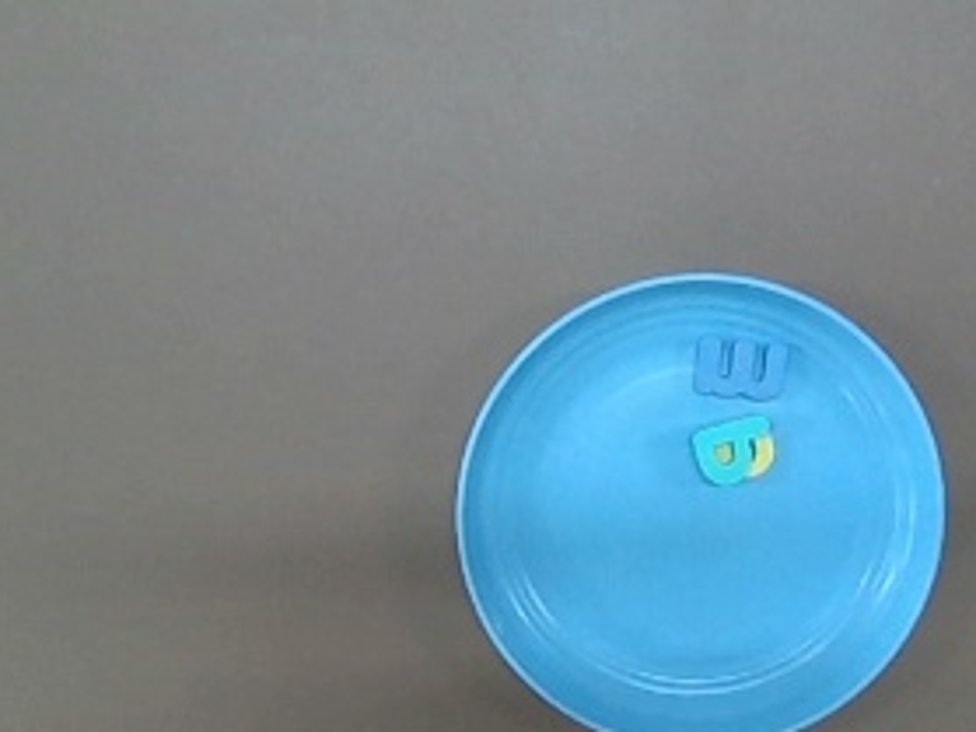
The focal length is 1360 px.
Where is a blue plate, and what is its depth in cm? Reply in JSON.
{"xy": [701, 488], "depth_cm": 56.7}
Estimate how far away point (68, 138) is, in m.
0.55
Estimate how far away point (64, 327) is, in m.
0.56
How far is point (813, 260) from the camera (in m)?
0.56
